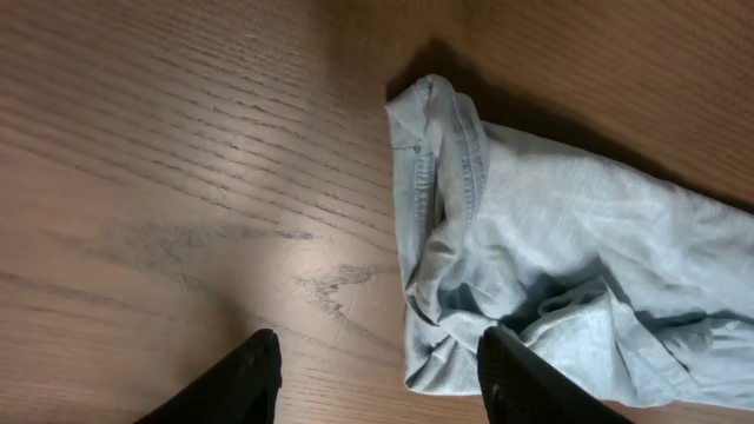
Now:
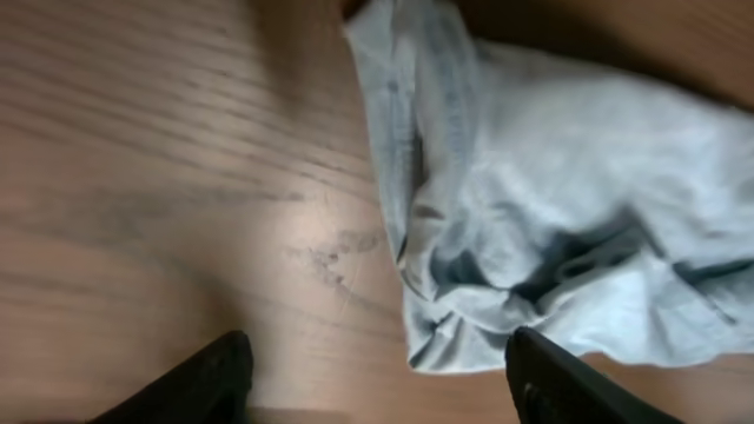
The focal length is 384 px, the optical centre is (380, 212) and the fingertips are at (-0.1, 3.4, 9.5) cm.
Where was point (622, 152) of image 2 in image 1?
[593, 214]
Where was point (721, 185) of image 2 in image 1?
[672, 247]
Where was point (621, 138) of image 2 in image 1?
[592, 203]
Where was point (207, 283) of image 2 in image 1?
[225, 305]
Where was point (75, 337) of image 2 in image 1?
[110, 348]
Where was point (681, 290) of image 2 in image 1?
[643, 335]
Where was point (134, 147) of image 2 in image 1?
[181, 192]
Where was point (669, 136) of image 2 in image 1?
[630, 204]
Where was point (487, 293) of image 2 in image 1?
[480, 321]
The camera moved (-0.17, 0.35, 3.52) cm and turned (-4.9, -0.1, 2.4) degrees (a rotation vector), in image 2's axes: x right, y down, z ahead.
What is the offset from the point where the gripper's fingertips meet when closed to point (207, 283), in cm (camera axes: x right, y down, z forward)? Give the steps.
Match in image 1: (225, 305)
Lens distortion: small
Without the rotation = (225, 305) rotated by (4.9, 0.1, -2.4) degrees = (232, 277)
Parallax in x = 232 - 207 = 25 px
Pixels from centre = 232 - 380 = -148 px
Depth = (focal length × move right - pixels from centre × move ahead) / parallax = (384 × (-0.17) - (-148) × 3.52) / 25 = (-65.28 - (-520.96)) / 25 = 455.68 / 25 = 18.2 cm
Right of the camera = (x - centre x) × depth / focal length = (207 - 380) × 18.2 / 384 = -8.2 cm
Down from the camera = (y - centre y) × depth / focal length = (283 - 212) × 18.2 / 384 = 3.4 cm
Offset = (right, down, depth) - fingertips = (-8.2, 3.4, 18.2) - (-0.1, 3.4, 9.5) = (-8.1, 0.0, 8.7) cm
Would the fingertips close on that exact spot? no
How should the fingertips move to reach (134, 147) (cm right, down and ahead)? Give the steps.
Match in image 1: (181, 192)
Lens distortion: small
Without the rotation = (181, 192) rotated by (4.9, 0.1, -2.4) degrees = (179, 167)
Parallax in x = 179 - 134 = 45 px
Pixels from centre = 179 - 380 = -201 px
Depth = (focal length × move right - pixels from centre × move ahead) / parallax = (384 × (-0.17) - (-201) × 3.52) / 45 = (-65.28 - (-707.52)) / 45 = 642.24 / 45 = 14.3 cm
Right of the camera = (x - centre x) × depth / focal length = (134 - 380) × 14.3 / 384 = -9.2 cm
Down from the camera = (y - centre y) × depth / focal length = (147 - 212) × 14.3 / 384 = -2.4 cm
Offset = (right, down, depth) - fingertips = (-9.2, -2.4, 14.3) - (-0.1, 3.4, 9.5) = (-9.1, -5.8, 4.8) cm
Would the fingertips close on that exact spot? no
